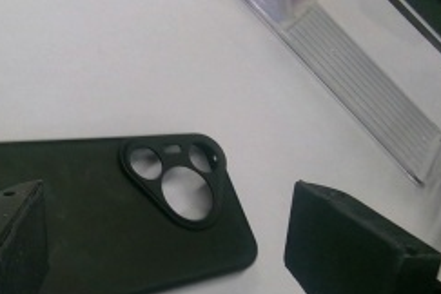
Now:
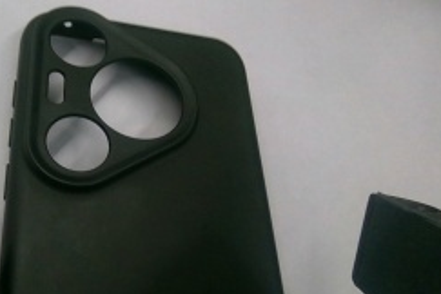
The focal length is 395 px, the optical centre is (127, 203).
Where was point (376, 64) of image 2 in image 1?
hidden
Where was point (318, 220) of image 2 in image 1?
out of view
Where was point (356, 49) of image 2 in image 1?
hidden
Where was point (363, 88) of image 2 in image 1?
hidden
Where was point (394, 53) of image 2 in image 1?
hidden
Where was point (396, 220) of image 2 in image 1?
on the gripper
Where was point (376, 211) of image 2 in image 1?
on the gripper
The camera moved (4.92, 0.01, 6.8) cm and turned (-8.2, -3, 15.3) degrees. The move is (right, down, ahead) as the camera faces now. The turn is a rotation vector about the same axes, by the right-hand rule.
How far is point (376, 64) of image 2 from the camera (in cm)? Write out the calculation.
Same point in image 1: hidden, so can't triangulate
Depth by eye ≈ 17.5 cm
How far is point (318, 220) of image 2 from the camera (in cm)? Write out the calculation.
Same point in image 1: out of view, so can't triangulate
Depth by eye ≈ 13.5 cm
